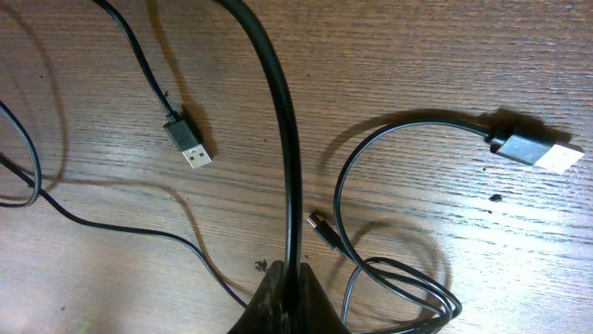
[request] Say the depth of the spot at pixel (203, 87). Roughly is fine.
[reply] ~15 cm
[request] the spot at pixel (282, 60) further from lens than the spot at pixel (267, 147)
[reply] nope
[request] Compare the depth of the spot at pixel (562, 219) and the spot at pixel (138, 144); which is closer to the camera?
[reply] the spot at pixel (562, 219)
